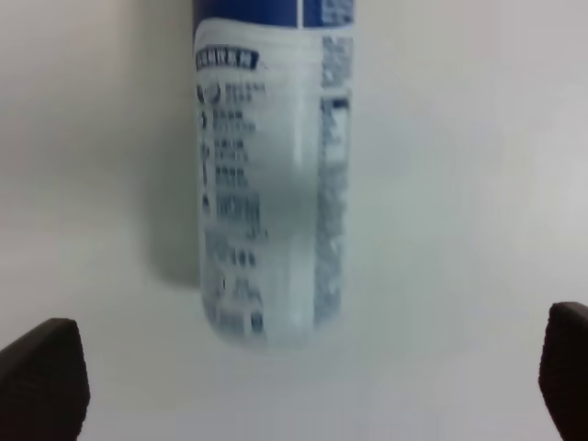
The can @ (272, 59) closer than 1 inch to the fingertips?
No.
